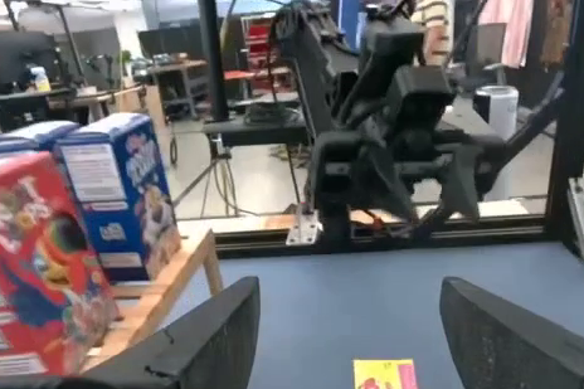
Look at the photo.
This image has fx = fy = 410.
- Looking at this photo, which direction (right or left) should the gripper shift to line up with the red cereal box @ 1,256?
- Left.
- Does forward motion of 0.07 m put the gripper's fingertips on the far side of the point level with the red cereal box @ 1,256? Answer yes or no.
- No.
